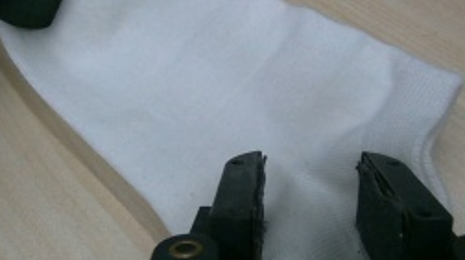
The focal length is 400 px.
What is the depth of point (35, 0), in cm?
13.2
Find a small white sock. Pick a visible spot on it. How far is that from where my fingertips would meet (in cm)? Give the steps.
Where the fingertips would meet: at (307, 183), depth ≈ 11.2 cm
Small white sock: at (194, 72), depth ≈ 12.8 cm
Ahead = object depth - fingertip depth = 12.8 - 11.2 = 1.6 cm
Right of the fingertips ≈ -3.5 cm
Down from the fingertips ≈ -3.4 cm
Distance = √(ahead² + right² + down²) = √(1.6² + (-3.5)² + (-3.4)²) = 5.1 cm
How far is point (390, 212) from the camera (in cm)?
7.5
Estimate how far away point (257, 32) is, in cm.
13.1
